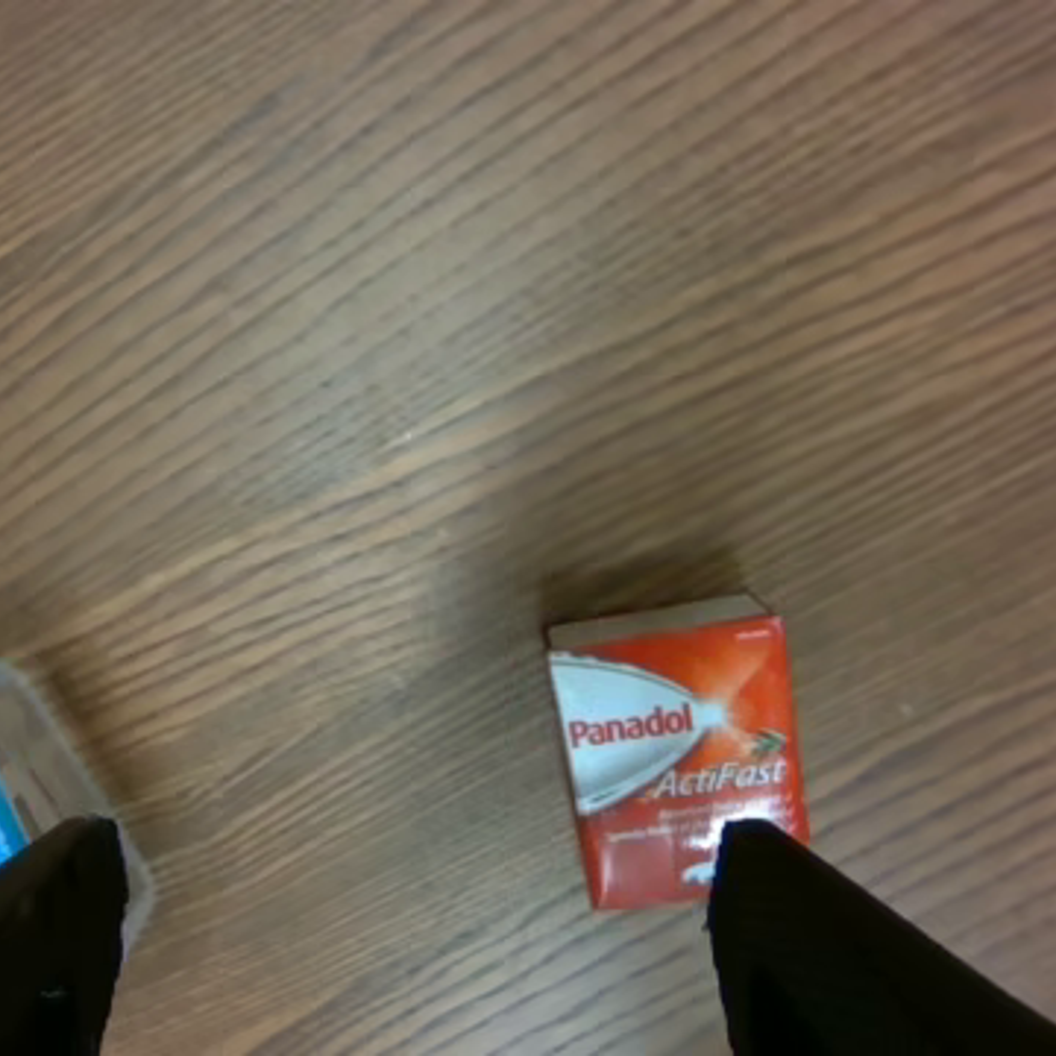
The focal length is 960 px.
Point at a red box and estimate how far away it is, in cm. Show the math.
Location: (676, 702)
Endpoints: (570, 772), (796, 734)
Apparent size = sqrt((796 - 570)^2 + (772 - 734)^2) = 229 px
Physical size ≈ 6.9 cm
Distance = focal length * physical size / apparent size = 960 * 6.9 / 229 = 28.9 cm
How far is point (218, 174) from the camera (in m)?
0.31
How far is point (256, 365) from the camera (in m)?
0.32
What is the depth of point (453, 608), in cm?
32.4
